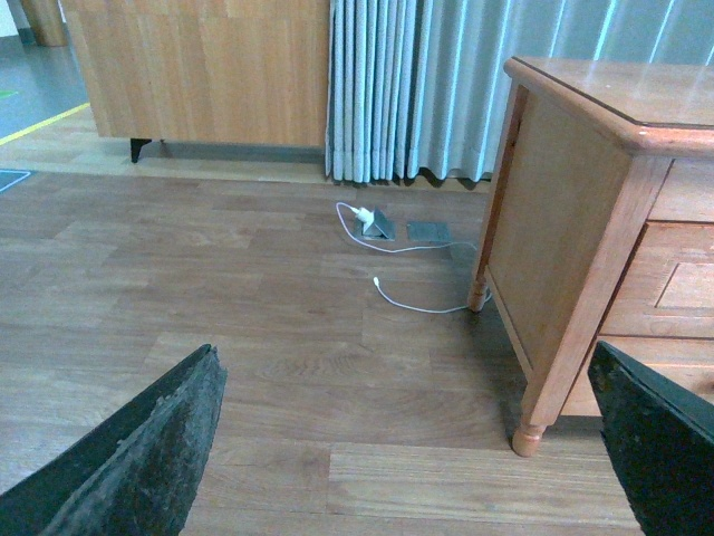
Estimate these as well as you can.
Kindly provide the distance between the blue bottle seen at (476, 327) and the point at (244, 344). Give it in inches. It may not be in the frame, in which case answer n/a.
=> n/a
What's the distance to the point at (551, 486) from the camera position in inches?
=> Roughly 25.7 inches.
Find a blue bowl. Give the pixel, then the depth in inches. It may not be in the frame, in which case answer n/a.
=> n/a
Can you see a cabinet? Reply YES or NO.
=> YES
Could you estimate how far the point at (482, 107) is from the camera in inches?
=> The depth is 57.8 inches.
